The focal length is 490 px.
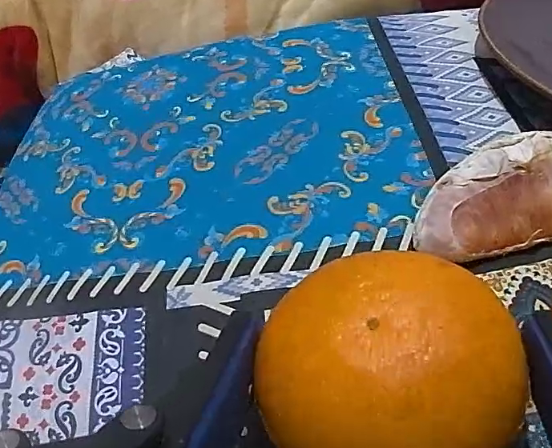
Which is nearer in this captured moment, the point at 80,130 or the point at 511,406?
the point at 511,406

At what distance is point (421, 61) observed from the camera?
24.2 cm

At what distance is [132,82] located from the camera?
261 millimetres

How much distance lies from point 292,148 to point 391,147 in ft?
0.137

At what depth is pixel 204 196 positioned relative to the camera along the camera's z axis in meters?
0.196

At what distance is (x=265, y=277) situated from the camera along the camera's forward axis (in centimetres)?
16.6

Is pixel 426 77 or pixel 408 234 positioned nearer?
pixel 408 234

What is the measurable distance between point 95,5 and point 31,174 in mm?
332

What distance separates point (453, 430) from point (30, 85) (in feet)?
1.872

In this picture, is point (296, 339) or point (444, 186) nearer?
point (296, 339)

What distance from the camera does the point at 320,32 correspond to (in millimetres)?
275

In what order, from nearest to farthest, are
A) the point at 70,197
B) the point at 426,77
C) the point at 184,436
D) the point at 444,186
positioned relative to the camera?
the point at 184,436 → the point at 444,186 → the point at 70,197 → the point at 426,77

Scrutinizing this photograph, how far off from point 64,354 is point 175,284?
0.048 m

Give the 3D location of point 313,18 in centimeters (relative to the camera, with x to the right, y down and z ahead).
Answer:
(2.8, -18.5, 41.7)

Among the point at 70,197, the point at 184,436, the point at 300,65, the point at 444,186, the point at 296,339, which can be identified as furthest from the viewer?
the point at 300,65

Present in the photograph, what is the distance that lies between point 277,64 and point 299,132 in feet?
0.195

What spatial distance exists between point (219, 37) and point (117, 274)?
316 millimetres

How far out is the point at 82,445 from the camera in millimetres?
77

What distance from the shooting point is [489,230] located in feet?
0.501

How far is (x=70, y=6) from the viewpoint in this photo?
1.619ft

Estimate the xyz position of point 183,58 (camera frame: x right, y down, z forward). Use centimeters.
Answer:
(-5.6, -9.2, 26.9)

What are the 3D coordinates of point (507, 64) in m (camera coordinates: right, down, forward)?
(0.103, -0.073, 0.197)

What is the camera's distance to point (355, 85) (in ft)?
0.772
